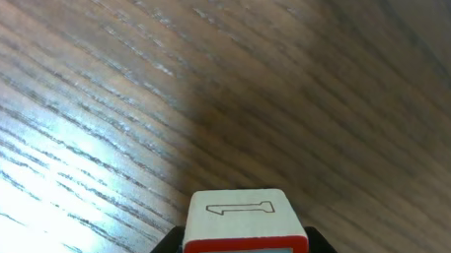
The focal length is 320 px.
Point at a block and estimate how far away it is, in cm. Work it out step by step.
Position in the image: (245, 241)
Endpoints: (183, 248), (307, 248)
Size in pixels = 307 - 183 = 124 px
Real size: about 2.9 cm
Distance = focal length * real size / size in pixels = 320 * 2.9 / 124 = 7.5 cm
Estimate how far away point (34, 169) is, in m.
0.097
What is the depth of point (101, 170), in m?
0.100
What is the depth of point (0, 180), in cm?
9.6
